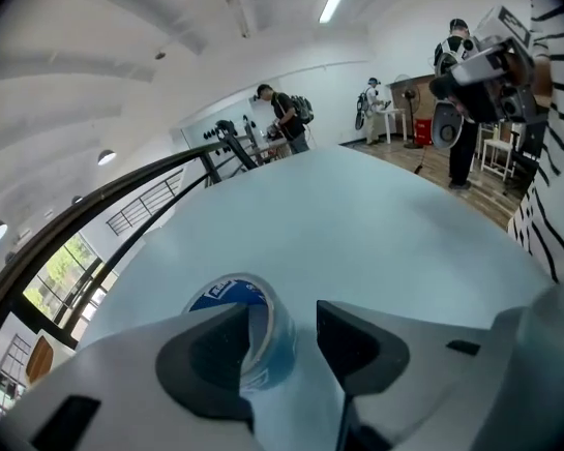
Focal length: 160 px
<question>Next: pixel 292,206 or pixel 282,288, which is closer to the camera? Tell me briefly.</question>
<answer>From the camera's viewpoint, the closer of pixel 292,206 and pixel 282,288 is pixel 282,288.</answer>
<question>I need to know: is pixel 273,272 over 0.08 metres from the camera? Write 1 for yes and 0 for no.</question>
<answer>1</answer>
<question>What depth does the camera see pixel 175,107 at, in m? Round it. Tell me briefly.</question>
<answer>Looking through the camera, pixel 175,107 is about 3.3 metres away.</answer>
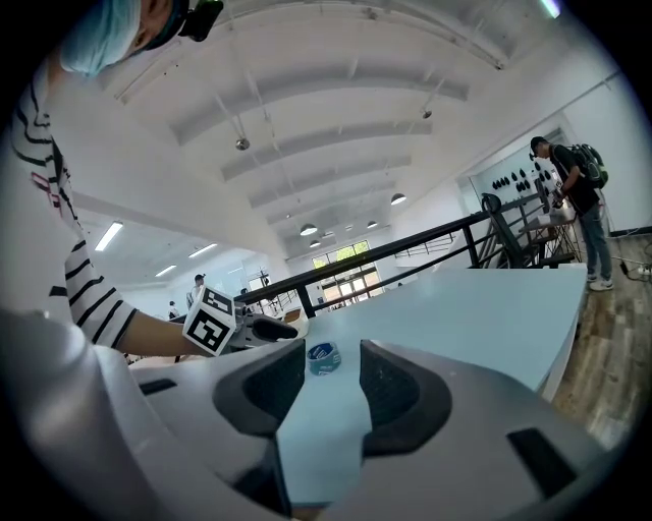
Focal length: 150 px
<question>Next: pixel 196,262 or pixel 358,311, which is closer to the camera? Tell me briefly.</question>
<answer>From the camera's viewpoint, the closer of pixel 196,262 and pixel 358,311 is pixel 358,311.</answer>
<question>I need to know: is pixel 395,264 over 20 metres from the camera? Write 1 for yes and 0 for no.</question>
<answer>0</answer>
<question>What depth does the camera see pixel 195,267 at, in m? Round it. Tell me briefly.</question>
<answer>Looking through the camera, pixel 195,267 is about 4.8 metres away.</answer>
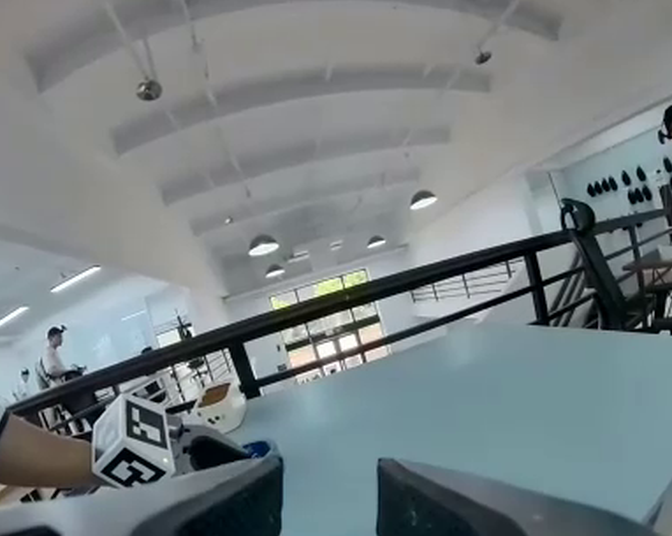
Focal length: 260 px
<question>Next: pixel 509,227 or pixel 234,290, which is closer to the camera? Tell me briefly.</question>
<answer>From the camera's viewpoint, the closer of pixel 509,227 and pixel 234,290 is pixel 509,227.</answer>
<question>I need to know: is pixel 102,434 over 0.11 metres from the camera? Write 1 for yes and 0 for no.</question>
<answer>1</answer>
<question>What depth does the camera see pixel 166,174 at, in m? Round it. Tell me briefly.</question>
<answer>Looking through the camera, pixel 166,174 is about 3.8 metres away.</answer>
